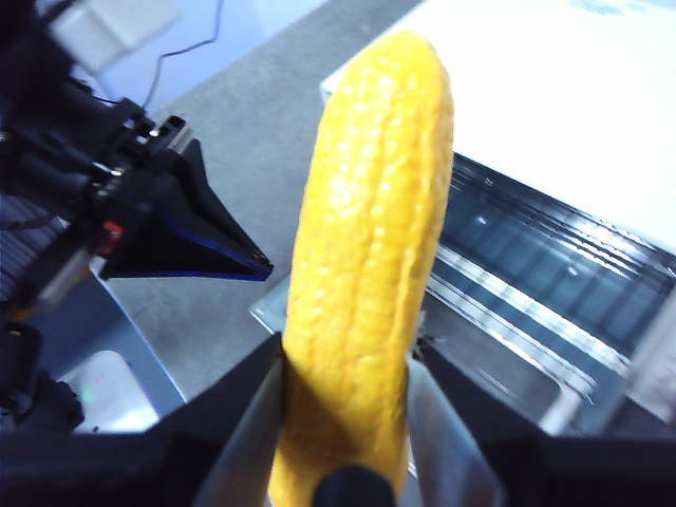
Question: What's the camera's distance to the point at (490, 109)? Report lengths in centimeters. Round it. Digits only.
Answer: 32

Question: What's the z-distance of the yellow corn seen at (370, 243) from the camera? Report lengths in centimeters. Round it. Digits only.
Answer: 10

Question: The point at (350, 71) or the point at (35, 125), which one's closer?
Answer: point at (350, 71)

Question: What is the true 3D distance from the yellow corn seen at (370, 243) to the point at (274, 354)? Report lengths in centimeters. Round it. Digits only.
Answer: 3

